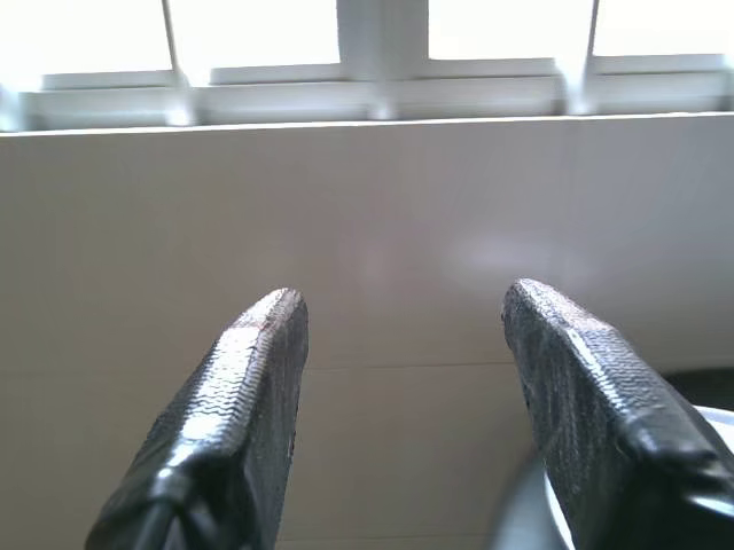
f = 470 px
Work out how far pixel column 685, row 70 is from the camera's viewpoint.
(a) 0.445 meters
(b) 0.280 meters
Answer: a
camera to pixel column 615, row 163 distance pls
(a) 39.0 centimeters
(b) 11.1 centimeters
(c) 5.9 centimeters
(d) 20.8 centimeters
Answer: a
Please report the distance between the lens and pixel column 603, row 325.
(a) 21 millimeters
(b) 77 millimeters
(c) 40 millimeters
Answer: b
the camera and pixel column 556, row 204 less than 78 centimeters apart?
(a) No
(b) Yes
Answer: b
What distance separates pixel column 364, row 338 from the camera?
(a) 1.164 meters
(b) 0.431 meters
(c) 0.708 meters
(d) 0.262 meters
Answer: b
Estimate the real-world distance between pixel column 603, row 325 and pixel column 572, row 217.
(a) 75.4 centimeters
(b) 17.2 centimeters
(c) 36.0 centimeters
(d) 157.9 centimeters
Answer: c
